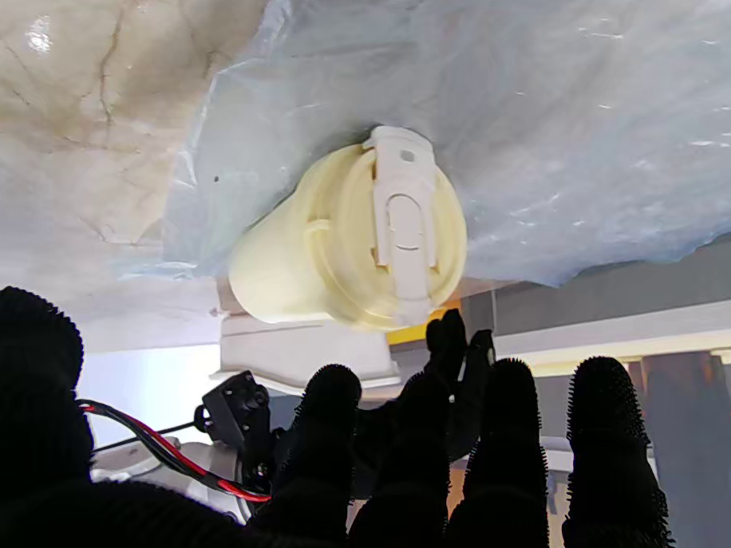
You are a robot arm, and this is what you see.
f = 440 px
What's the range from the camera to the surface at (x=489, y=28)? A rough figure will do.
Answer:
Roughly 6 inches from the viewpoint.
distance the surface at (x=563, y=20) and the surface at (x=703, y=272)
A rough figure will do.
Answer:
I get 19 inches.
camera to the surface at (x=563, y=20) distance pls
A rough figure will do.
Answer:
The camera is 6 inches from the surface at (x=563, y=20).
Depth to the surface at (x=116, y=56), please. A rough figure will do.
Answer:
6 inches or so.
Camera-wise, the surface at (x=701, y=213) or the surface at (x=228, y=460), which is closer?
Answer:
The surface at (x=228, y=460), I think.
